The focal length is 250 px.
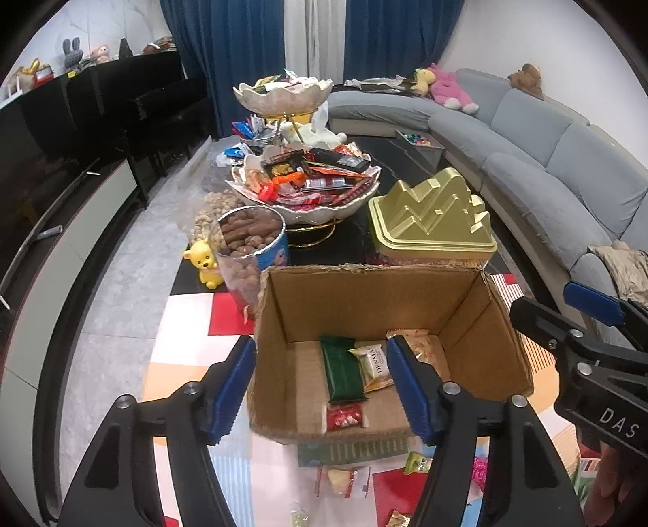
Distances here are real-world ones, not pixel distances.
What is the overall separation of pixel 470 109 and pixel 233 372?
2.368m

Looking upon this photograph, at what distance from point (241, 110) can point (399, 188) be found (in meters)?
2.354

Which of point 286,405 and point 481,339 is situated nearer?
point 481,339

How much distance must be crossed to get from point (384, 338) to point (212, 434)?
0.974ft

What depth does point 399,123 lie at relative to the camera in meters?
1.484

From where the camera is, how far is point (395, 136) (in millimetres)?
1584

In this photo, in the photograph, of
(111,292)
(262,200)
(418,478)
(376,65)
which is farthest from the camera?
(376,65)

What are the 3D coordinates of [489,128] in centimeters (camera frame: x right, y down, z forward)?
(128.9, -113.2, 134.1)

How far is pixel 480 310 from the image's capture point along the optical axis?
0.234 m

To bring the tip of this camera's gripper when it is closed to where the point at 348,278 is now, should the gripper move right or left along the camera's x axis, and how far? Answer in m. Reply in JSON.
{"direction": "right", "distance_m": 0.026}

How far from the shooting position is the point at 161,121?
1.176 m

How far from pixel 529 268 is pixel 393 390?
1183 millimetres

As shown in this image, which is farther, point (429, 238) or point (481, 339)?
point (429, 238)

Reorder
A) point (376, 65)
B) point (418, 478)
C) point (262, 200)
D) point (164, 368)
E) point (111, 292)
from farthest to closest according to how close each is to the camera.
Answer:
1. point (376, 65)
2. point (111, 292)
3. point (262, 200)
4. point (164, 368)
5. point (418, 478)

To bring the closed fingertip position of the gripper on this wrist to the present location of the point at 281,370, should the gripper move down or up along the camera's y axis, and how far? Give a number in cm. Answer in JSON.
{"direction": "down", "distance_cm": 7.3}

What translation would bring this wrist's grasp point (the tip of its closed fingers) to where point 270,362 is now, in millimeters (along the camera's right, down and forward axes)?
(-47, 46, 88)

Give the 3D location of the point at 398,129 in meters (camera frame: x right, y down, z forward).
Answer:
(0.560, -1.063, 1.530)

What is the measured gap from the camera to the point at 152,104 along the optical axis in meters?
0.990

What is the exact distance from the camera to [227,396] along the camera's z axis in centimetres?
7.7

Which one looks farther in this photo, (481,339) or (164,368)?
(164,368)

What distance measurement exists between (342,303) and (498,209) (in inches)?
46.50

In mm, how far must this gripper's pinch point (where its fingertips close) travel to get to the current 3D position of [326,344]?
184

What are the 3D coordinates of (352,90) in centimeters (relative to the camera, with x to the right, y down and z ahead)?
(24.8, -147.7, 157.6)

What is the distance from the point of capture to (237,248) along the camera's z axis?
0.316m

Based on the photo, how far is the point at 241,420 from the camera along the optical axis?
0.268 metres

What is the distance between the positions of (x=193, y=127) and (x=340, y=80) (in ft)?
4.706

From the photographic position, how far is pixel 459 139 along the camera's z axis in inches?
44.77
